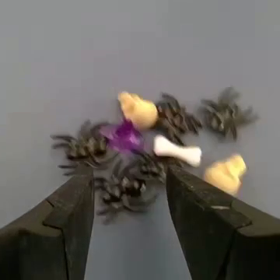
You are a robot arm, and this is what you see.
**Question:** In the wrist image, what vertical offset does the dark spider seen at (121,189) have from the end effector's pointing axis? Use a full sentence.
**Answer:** The vertical component of the dark spider seen at (121,189)'s offset from the gripper axis, in the wrist image, is 0.8 cm down.

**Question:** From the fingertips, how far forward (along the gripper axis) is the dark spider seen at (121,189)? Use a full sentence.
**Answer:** The forward offset of the dark spider seen at (121,189) from the gripper's fingertips along the approach axis is 0.8 cm.

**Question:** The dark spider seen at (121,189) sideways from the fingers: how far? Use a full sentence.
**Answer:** With respect to the gripper tips, the lateral displacement of the dark spider seen at (121,189) is 0.3 cm to the left.

